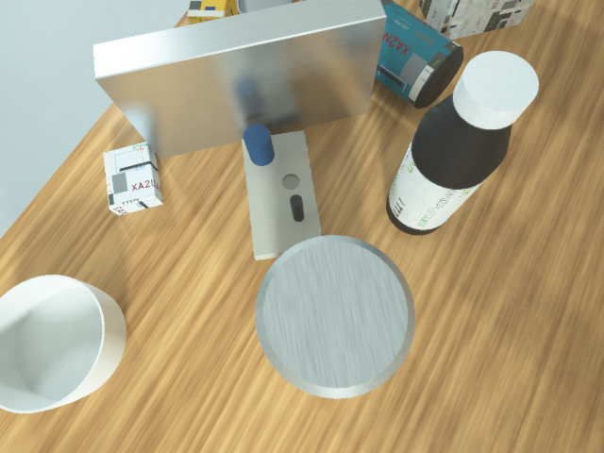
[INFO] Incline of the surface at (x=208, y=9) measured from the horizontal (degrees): 0
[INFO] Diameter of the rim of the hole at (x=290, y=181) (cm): 1.4
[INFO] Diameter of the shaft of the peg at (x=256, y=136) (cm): 2.0
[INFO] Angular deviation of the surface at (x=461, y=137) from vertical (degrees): 19
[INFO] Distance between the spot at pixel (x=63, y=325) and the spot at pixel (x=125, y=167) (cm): 12.5
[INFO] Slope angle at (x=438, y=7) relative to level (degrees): 90
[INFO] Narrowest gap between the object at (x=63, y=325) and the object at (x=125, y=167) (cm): 5.6
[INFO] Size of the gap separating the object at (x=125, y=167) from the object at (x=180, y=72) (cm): 0.4
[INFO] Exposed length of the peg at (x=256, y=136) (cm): 2.8
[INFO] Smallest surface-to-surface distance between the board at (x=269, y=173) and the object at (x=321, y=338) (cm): 2.3
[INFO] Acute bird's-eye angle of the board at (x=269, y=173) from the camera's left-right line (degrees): 82
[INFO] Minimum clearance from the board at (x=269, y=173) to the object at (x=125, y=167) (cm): 6.9
